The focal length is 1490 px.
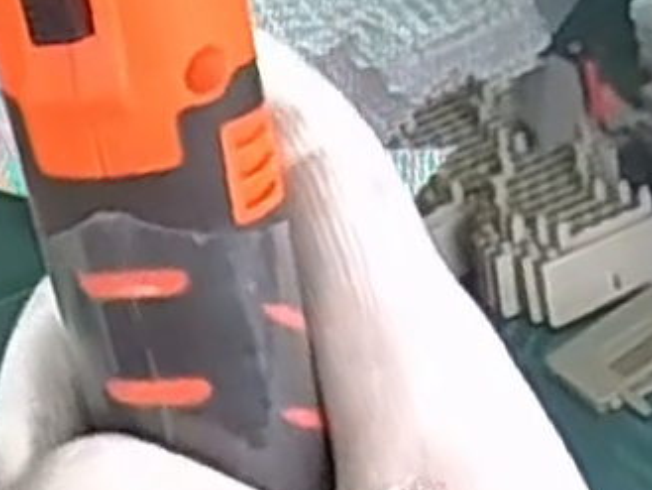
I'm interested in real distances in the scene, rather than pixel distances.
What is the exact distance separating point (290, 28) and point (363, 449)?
652 millimetres

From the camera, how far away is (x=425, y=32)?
85.0 cm

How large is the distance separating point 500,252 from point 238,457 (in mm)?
590

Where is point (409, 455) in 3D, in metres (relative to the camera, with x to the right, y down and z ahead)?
(0.012, 0.032, 0.226)

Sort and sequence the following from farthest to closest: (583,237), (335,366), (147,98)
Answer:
(583,237) → (335,366) → (147,98)

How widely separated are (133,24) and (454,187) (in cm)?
64.7

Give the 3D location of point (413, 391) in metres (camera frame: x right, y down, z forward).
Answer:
(0.013, 0.022, 0.228)

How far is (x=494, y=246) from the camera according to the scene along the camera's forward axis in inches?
31.43

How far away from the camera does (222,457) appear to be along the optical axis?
215mm

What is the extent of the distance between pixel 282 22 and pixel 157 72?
688mm

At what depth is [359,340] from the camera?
22.7 cm

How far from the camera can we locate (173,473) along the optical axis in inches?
8.18

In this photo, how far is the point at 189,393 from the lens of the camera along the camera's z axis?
20.9 centimetres

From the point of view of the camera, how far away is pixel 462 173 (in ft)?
2.71

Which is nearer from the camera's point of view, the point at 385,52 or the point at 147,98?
the point at 147,98

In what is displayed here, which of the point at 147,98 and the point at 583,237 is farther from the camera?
the point at 583,237

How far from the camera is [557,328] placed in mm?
798

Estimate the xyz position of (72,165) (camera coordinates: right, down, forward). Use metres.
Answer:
(-0.033, -0.010, 0.190)

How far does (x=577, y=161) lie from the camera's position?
820 mm

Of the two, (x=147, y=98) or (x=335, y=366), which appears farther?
(x=335, y=366)

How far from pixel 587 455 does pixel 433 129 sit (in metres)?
0.27

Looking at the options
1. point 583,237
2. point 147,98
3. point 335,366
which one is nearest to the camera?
point 147,98

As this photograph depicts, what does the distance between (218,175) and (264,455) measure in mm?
49
